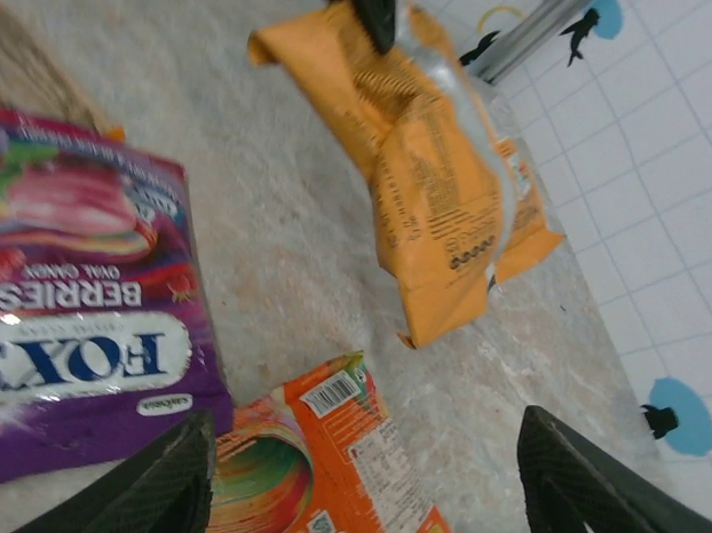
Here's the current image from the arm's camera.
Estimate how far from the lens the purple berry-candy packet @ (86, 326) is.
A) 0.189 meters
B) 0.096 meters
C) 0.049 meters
A)
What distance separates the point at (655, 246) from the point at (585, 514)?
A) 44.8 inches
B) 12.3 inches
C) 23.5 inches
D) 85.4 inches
C)
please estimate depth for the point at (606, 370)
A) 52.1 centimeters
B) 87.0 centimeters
A)
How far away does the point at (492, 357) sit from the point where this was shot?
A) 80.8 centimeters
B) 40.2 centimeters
B)
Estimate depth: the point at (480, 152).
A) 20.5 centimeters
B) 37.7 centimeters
A)
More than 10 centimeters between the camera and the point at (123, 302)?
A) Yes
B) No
A)
